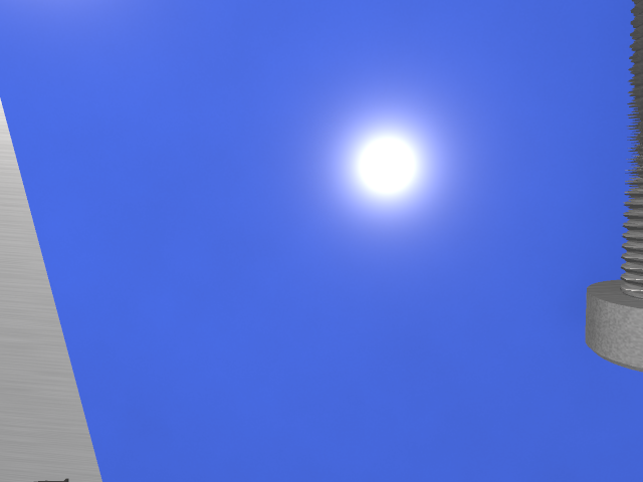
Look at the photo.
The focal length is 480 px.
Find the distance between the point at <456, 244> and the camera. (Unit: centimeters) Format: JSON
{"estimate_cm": 16.8}
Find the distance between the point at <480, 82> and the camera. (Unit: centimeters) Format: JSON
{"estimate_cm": 15.9}
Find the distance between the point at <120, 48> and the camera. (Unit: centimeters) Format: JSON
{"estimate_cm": 16.3}
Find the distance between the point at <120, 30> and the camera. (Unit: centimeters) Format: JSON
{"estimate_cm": 16.2}
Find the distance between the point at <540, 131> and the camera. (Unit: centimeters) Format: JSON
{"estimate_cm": 16.1}
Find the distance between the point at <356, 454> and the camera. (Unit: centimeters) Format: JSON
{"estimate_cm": 18.2}
